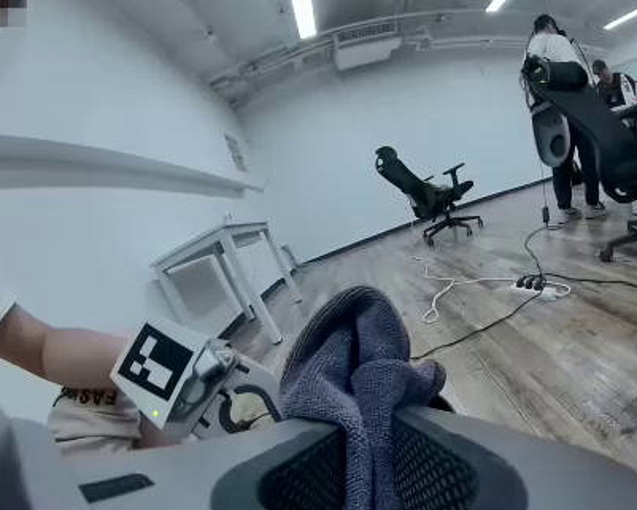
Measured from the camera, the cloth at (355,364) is 100 mm away.
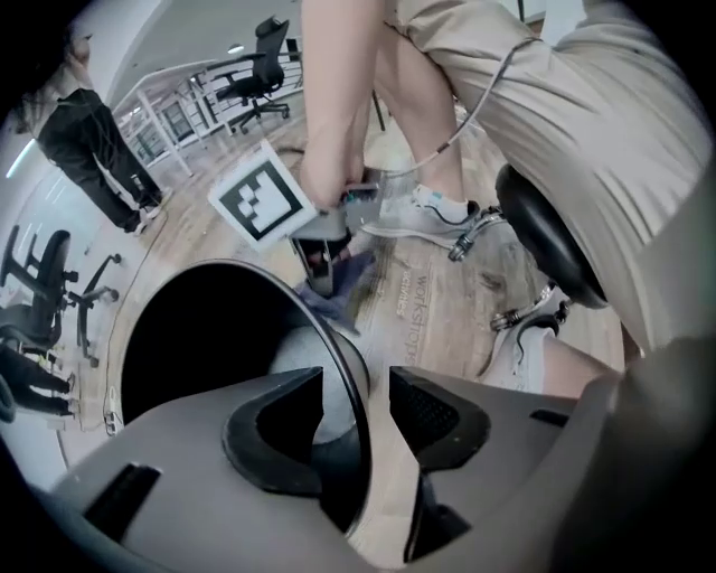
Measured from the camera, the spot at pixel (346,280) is 254 mm away.
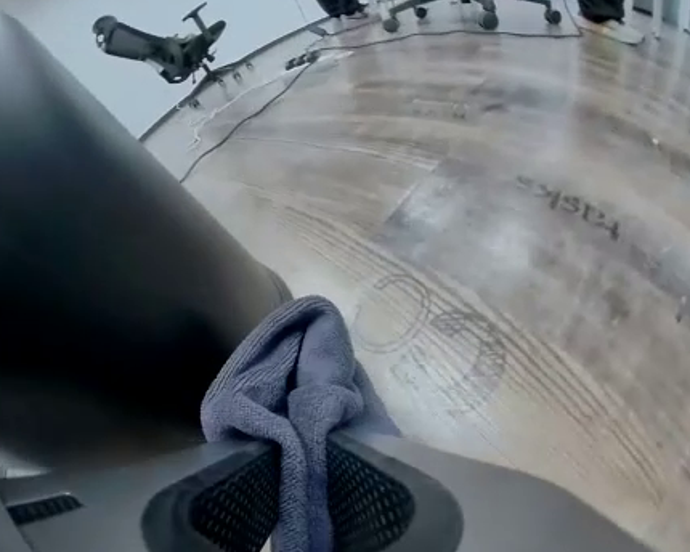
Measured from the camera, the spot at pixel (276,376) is 97 mm away.
